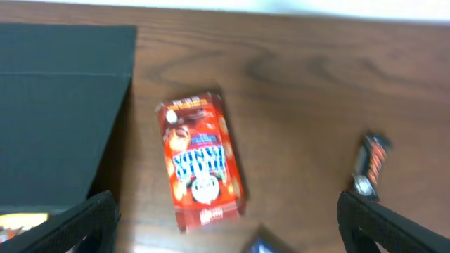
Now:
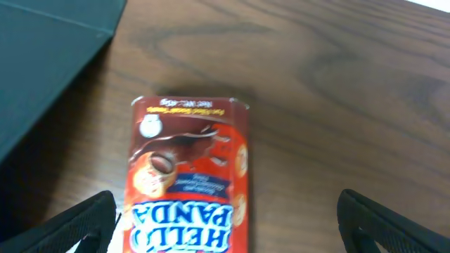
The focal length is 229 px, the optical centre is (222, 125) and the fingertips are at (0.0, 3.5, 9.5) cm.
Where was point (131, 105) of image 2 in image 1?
[156, 110]
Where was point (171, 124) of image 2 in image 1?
[181, 113]
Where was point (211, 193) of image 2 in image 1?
[210, 141]
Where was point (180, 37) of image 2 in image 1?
[171, 68]
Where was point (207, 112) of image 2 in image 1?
[197, 102]
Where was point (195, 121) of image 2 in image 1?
[193, 109]
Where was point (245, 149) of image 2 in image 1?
[223, 118]
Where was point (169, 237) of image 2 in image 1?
[195, 168]
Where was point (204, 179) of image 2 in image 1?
[205, 135]
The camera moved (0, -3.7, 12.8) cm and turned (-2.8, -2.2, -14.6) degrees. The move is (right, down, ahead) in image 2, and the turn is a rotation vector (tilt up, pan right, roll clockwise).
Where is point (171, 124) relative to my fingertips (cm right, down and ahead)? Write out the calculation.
Same point in image 1: (181, 113)
Lens distortion: small
Without the rotation = (181, 113) rotated by (2.8, 2.2, 14.6) degrees = (196, 93)
Parallax in y = 93 - 124 = -31 px
Pixels from centre = 93 - 125 = -32 px
Depth = (focal length * move down - pixels from centre * move ahead) / parallax = (229 * (-3.7) - (-32) * 12.8) / (-31) = (-847.3 - (-409.6)) / (-31) = -437.7 / (-31) = 14.1 cm
Right of the camera = (x - centre x) * depth / focal length = (171 - 222) * 14.1 / 229 = -3.1 cm
Down from the camera = (y - centre y) * depth / focal length = (124 - 125) * 14.1 / 229 = -0.1 cm
From the fingertips = (right, down, depth) - fingertips = (-3.1, -0.1, 14.1) - (0.0, 3.5, 9.5) = (-3.1, -3.6, 4.6) cm
If I closed now, would that point be between the fingertips? no
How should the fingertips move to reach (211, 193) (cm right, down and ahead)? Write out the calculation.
Same point in image 1: (210, 141)
Lens distortion: small
Without the rotation = (210, 141) rotated by (2.8, 2.2, 14.6) degrees = (217, 127)
Parallax in y = 127 - 193 = -66 px
Pixels from centre = 127 - 125 = 2 px
Depth = (focal length * move down - pixels from centre * move ahead) / parallax = (229 * (-3.7) - 2 * 12.8) / (-66) = (-847.3 - 25.6) / (-66) = -872.9 / (-66) = 13.2 cm
Right of the camera = (x - centre x) * depth / focal length = (211 - 222) * 13.2 / 229 = -0.6 cm
Down from the camera = (y - centre y) * depth / focal length = (193 - 125) * 13.2 / 229 = 3.9 cm
From the fingertips = (right, down, depth) - fingertips = (-0.6, 3.9, 13.2) - (0.0, 3.5, 9.5) = (-0.6, 0.4, 3.7) cm
If I closed now, would that point be between the fingertips? no
